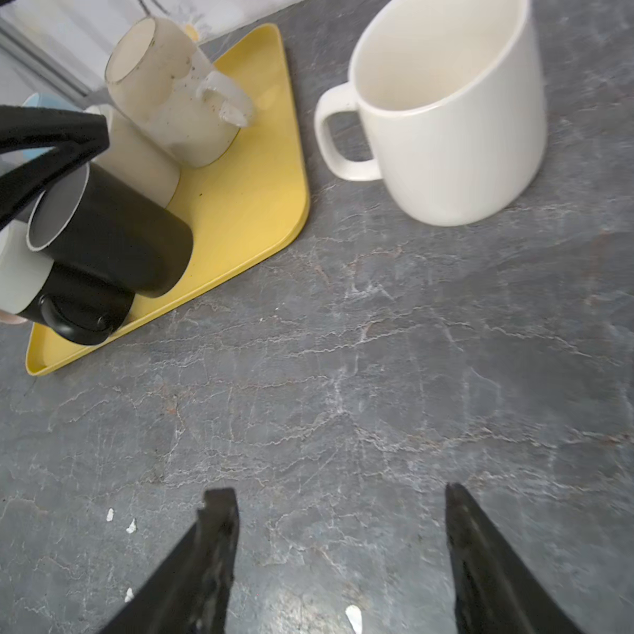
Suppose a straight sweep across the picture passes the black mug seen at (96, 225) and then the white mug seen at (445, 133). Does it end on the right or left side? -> Right.
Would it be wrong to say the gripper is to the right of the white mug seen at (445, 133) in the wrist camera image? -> Yes.
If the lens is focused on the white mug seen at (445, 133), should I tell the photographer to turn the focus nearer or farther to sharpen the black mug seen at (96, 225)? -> Farther.
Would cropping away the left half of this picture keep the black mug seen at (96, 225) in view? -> No.
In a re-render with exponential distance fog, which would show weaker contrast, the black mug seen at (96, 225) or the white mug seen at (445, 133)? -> The black mug.
